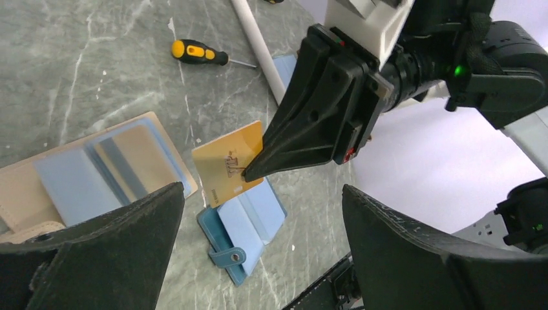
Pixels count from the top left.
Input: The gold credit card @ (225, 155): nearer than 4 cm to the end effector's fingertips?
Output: No.
